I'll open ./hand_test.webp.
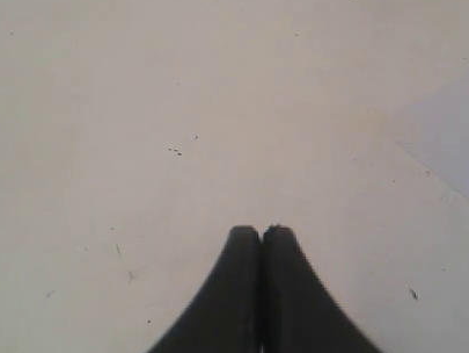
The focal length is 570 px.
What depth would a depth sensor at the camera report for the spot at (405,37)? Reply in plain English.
The spot at (405,37) lies at roughly 16 inches from the camera.

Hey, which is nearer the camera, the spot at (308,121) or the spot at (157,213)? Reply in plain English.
Of the spot at (157,213) and the spot at (308,121), the one nearer the lens is the spot at (157,213).

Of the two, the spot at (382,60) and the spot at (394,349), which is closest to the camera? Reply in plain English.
Depth-wise, of the spot at (382,60) and the spot at (394,349), the nearer is the spot at (394,349).

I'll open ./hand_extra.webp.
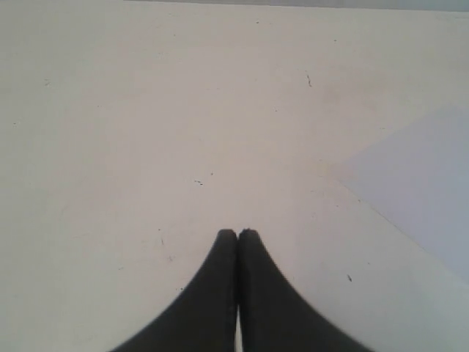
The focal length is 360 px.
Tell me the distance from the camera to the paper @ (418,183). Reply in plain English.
From where the picture was taken, the paper @ (418,183) is about 13 inches away.

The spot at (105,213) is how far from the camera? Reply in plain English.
From where the picture was taken, the spot at (105,213) is about 11 inches away.

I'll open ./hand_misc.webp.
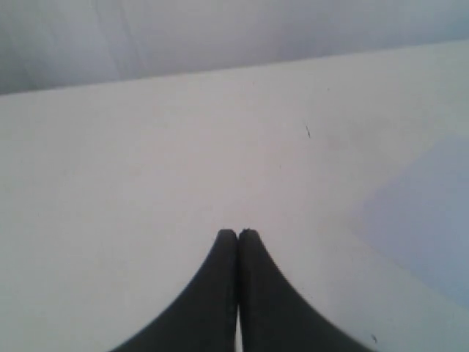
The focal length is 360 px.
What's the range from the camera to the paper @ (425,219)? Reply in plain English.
From where the picture was taken, the paper @ (425,219) is about 13 inches away.

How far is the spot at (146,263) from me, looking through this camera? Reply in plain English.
The distance between the camera and the spot at (146,263) comes out to 13 inches.

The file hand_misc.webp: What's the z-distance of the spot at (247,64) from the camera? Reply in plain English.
The spot at (247,64) sits 27 inches from the camera.

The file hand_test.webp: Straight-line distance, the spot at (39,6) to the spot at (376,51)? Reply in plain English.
The distance of the spot at (39,6) from the spot at (376,51) is about 10 inches.

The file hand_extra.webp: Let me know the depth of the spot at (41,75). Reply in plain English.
The scene depth at the spot at (41,75) is 17 inches.

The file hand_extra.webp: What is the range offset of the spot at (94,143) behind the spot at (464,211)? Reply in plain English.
Subtracting the depth of the spot at (464,211) from that of the spot at (94,143) gives 2 inches.

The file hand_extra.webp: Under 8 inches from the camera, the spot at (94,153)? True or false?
false

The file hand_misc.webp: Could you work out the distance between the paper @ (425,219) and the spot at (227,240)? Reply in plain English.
A string stretched from the paper @ (425,219) to the spot at (227,240) would measure 11 inches.

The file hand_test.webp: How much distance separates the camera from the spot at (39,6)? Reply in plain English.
Looking through the camera, the spot at (39,6) is about 16 inches away.

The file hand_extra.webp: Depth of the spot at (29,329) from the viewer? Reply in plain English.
The spot at (29,329) sits 9 inches from the camera.

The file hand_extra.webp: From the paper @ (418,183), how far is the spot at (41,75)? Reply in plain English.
The paper @ (418,183) and the spot at (41,75) sit about 17 inches from each other.

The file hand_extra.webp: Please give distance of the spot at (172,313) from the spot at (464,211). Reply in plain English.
The straight-line distance between the spot at (172,313) and the spot at (464,211) is 12 inches.

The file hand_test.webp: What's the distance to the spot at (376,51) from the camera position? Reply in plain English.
The spot at (376,51) sits 15 inches from the camera.

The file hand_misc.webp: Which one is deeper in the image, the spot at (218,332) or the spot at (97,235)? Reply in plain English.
Depth comparison of the spot at (97,235) and the spot at (218,332): the farther is the spot at (97,235).

